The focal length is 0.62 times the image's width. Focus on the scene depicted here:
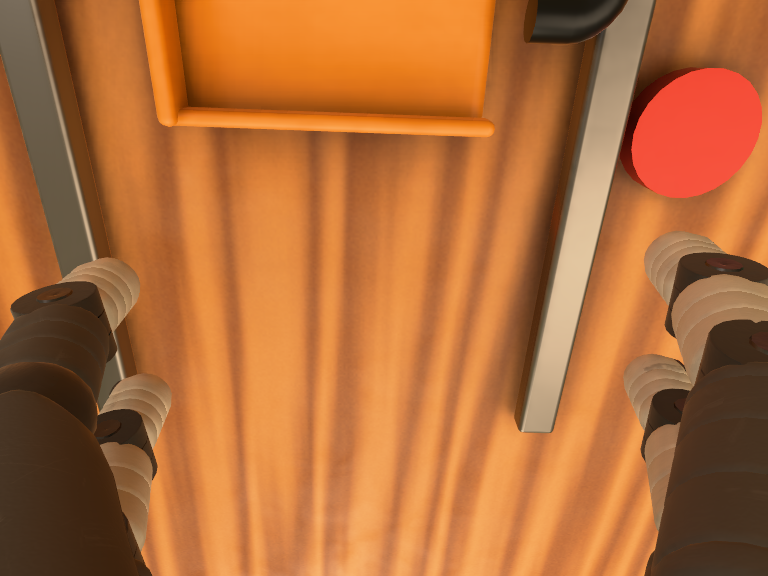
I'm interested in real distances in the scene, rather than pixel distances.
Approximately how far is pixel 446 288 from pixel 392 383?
0.214 feet

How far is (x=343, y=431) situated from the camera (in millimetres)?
287

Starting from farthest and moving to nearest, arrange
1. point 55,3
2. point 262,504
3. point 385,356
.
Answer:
point 262,504 → point 385,356 → point 55,3

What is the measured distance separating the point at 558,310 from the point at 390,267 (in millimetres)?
84

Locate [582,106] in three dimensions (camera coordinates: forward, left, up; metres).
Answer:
(0.195, -0.080, 0.073)

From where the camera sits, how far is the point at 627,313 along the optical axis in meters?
0.251

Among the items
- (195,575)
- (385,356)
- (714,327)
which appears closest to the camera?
(714,327)

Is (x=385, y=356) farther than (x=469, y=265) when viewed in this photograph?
Yes

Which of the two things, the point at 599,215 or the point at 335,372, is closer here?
the point at 599,215

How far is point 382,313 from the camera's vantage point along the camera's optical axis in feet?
0.828

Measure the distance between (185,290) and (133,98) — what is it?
0.302 feet

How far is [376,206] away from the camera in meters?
0.228

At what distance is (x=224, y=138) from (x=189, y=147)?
1.7 centimetres

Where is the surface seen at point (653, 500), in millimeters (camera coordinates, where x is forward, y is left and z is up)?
(102, -57, -45)

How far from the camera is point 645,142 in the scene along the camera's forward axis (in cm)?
20.2

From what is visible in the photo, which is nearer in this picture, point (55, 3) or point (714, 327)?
point (714, 327)

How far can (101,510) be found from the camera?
5.5 centimetres

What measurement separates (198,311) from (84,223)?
0.218 feet

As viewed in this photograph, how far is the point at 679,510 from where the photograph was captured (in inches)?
2.05

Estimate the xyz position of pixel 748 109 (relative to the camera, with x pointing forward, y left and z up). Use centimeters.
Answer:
(19.6, -14.8, 7.2)

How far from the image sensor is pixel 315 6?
17.4 cm

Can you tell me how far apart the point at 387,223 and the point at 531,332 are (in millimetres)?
94

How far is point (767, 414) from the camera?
5.8cm
